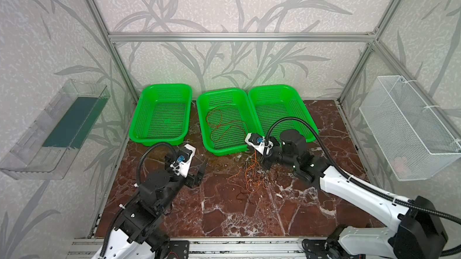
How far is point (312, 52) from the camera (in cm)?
105.6
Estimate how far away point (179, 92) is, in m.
1.20
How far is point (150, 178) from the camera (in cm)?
52.5
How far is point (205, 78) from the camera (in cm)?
117.3
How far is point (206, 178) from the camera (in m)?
0.93
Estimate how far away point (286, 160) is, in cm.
65.4
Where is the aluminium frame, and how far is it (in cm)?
(373, 37), 95.9 cm
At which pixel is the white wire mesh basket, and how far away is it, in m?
(411, 149), 0.781 m
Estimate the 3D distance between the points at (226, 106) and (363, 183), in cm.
80.1
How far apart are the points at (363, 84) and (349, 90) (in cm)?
10.0
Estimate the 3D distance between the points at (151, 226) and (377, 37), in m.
1.14
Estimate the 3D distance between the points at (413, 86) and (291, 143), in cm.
53.9
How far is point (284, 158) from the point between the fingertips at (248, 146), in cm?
16.3
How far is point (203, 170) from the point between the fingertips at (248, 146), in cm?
20.9
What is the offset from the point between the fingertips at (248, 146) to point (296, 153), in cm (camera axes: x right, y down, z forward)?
12.1, -0.6, -17.6
